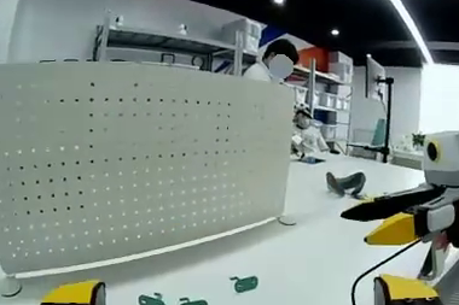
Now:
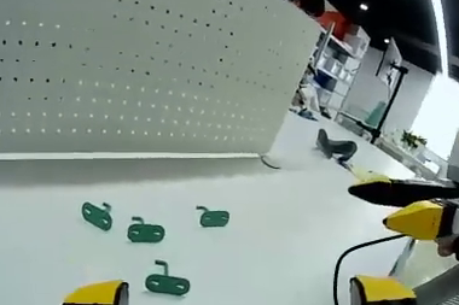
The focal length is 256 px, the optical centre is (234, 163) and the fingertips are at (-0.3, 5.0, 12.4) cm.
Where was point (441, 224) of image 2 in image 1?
[416, 229]
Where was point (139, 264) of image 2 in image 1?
out of view
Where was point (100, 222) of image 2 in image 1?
out of view
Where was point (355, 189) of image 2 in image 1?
[347, 214]
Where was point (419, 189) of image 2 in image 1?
[401, 200]
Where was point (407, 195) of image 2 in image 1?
[394, 208]
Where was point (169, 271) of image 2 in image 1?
out of view
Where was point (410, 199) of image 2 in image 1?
[393, 212]
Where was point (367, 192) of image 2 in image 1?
[359, 213]
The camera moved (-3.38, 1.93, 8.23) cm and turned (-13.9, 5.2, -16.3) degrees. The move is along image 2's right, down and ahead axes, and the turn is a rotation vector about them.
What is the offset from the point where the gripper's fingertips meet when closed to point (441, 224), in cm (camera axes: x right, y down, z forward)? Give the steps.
Same point in image 1: (416, 229)
Lens distortion: too large to triangulate
Estimated depth ≈ 14.6 cm
Right of the camera ≈ 16.1 cm
Down from the camera ≈ 4.8 cm
From the fingertips = (right, down, depth) − fingertips = (16.1, 4.8, 14.6) − (-0.3, 5.0, 12.4) = (16.4, -0.2, 2.2) cm
If I closed now, would that point be between the fingertips? no
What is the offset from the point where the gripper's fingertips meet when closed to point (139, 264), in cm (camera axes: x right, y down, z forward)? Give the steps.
Same point in image 1: out of view, so can't triangulate
Estimated depth ≈ 24.6 cm
Right of the camera ≈ -10.2 cm
Down from the camera ≈ 10.8 cm
From the fingertips = (right, down, depth) − fingertips = (-10.2, 10.8, 24.6) − (-0.3, 5.0, 12.4) = (-9.9, 5.8, 12.2) cm
If I closed now, would that point be between the fingertips? no
